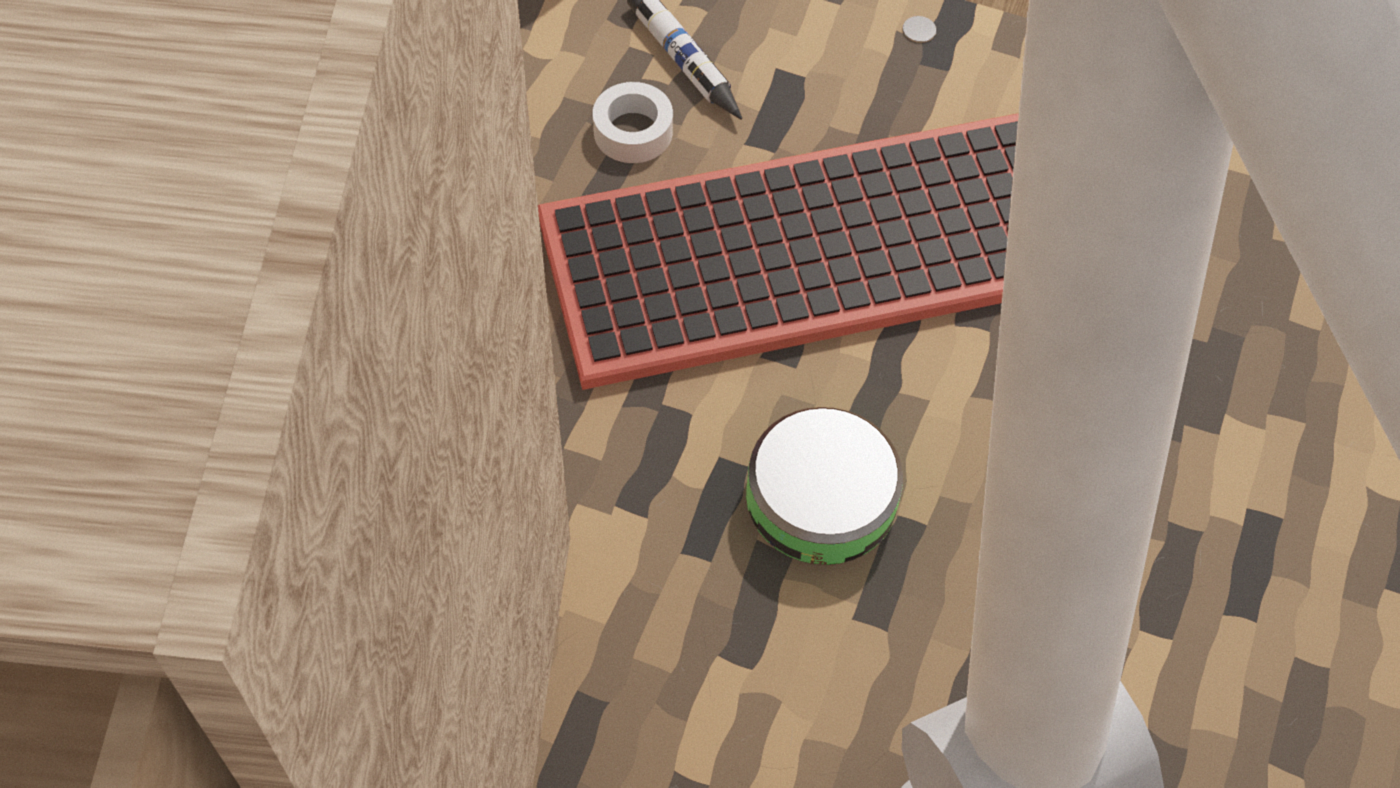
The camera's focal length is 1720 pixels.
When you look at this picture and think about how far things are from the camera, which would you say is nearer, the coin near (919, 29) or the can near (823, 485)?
The can, it seems.
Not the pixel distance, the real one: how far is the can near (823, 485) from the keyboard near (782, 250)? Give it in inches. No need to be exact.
Roughly 7 inches in a straight line.
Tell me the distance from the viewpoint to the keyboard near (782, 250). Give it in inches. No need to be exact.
I'd say 41 inches.
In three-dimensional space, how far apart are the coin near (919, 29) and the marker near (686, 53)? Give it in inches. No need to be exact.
6 inches or so.
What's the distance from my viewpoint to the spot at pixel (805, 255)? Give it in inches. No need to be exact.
It's 41 inches away.
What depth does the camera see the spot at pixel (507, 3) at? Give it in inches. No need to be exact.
23 inches or so.
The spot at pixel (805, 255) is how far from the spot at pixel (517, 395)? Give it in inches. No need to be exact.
Roughly 15 inches.
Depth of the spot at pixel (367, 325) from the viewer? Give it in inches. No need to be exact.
Its depth is about 16 inches.
